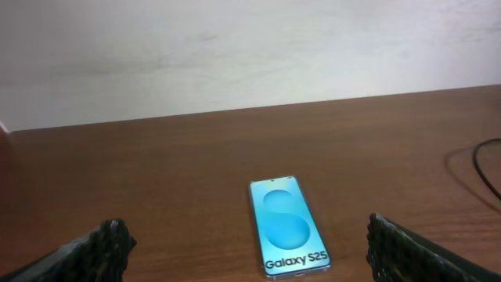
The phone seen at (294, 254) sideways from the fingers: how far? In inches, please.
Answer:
right 1.8 in
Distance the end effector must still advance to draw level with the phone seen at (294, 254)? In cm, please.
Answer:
approximately 11.7 cm
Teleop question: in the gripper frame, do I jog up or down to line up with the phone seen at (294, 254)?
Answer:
down
